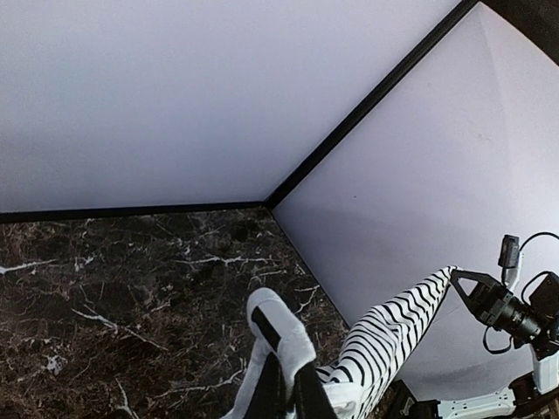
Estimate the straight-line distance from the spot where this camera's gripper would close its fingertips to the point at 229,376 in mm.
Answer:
457

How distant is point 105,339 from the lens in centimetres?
37.3

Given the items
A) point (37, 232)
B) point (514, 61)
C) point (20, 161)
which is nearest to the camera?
point (20, 161)

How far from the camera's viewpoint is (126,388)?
13.46 inches

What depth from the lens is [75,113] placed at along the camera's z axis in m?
0.348

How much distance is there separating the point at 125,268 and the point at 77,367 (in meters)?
0.202

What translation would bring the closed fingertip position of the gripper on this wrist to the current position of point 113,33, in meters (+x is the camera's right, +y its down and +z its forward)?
(-0.204, -0.272, 0.201)

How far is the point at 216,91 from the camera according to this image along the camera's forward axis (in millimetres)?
485

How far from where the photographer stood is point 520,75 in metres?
0.541

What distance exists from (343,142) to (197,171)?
0.452 metres

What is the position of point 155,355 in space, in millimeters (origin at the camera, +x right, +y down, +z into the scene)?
(-190, 234, 410)

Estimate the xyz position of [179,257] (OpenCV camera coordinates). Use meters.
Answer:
(-0.194, 0.102, 0.583)

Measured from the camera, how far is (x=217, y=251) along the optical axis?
666 millimetres

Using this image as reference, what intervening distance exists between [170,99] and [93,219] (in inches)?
10.52

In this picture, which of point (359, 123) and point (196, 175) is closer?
point (196, 175)

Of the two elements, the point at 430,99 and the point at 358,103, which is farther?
the point at 358,103

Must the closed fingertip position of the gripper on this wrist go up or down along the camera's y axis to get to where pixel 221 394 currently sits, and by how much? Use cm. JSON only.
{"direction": "down", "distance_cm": 26.2}

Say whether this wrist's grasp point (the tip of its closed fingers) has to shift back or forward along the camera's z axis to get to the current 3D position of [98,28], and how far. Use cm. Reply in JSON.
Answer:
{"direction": "forward", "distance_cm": 18.2}

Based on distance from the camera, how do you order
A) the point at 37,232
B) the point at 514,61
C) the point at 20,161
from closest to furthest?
the point at 20,161 < the point at 37,232 < the point at 514,61

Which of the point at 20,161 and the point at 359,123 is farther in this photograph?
the point at 359,123

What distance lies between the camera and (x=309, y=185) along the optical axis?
3.087 feet

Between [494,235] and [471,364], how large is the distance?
14.75 inches

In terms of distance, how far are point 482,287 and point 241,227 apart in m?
0.583

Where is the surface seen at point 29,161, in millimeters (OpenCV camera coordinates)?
(-375, -70, 346)

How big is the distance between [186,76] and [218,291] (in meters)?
0.415

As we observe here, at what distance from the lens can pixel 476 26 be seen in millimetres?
590

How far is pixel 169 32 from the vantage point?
0.341m
